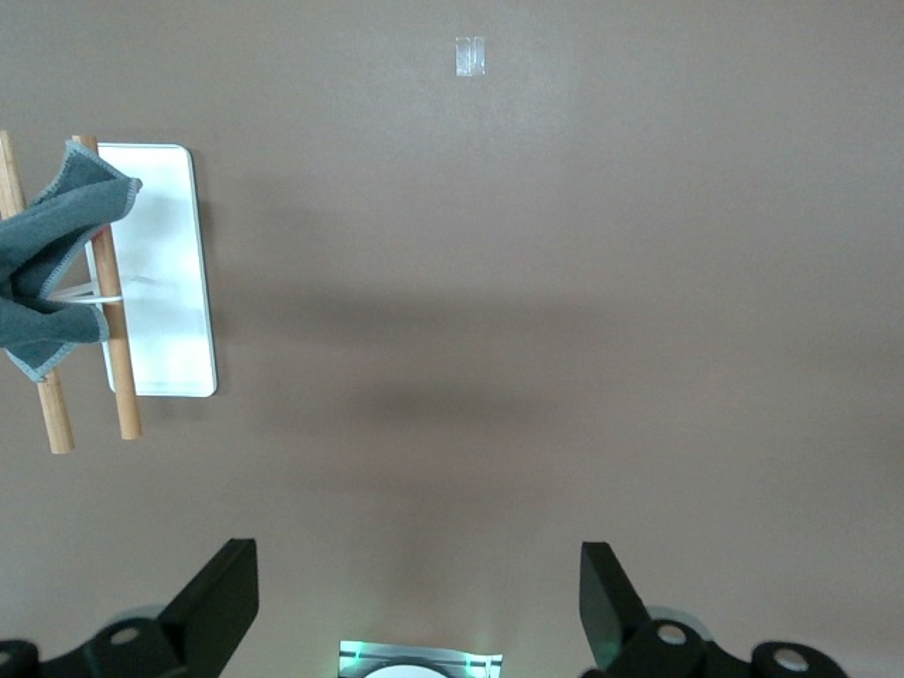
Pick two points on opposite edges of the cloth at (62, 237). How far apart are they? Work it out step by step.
Real size ~ 17.8 cm
Edges: (32, 380), (83, 145)
Size in the image = sqrt((83 - 32)**2 + (380 - 145)**2) = 240 px
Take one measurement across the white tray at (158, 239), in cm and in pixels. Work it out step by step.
Real size ~ 23.9 cm
Edges: (143, 144), (179, 396)
Size in the image = sqrt((179 - 143)**2 + (396 - 144)**2) = 255 px
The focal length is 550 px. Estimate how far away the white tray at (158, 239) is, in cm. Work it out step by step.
Distance from the camera = focal length * real size / size in the image = 550 * 23.9 / 255 = 51.5 cm
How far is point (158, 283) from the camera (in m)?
0.520
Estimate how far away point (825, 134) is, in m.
0.477
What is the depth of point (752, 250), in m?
0.507
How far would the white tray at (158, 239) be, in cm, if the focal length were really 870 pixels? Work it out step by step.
Distance from the camera = focal length * real size / size in the image = 870 * 23.9 / 255 = 81.5 cm
